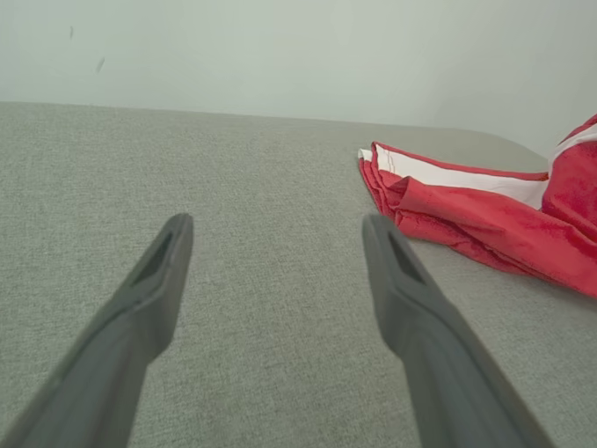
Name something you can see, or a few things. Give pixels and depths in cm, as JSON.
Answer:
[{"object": "shorts", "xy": [503, 222], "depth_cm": 32.5}]

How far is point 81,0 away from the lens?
437 mm

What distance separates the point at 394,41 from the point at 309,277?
19.98 inches

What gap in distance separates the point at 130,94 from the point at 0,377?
425 mm

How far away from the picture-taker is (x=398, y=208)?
13.16 inches

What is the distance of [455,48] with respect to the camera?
2.282ft

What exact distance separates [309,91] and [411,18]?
7.42 inches

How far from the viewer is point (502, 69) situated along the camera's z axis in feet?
2.49

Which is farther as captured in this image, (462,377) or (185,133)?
(185,133)

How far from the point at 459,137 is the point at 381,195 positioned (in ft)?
1.05

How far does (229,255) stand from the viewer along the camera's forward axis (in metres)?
0.26

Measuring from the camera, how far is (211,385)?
193mm

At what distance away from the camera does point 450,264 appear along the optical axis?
0.32 meters

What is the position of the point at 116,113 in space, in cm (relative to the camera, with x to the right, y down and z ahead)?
(-16.3, -9.9, 37.0)

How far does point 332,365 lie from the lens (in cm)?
22.1

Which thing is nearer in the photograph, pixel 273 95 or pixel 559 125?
pixel 273 95

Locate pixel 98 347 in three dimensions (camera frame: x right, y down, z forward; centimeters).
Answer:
(-3.2, 2.0, 6.6)

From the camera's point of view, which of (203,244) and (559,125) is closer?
(203,244)
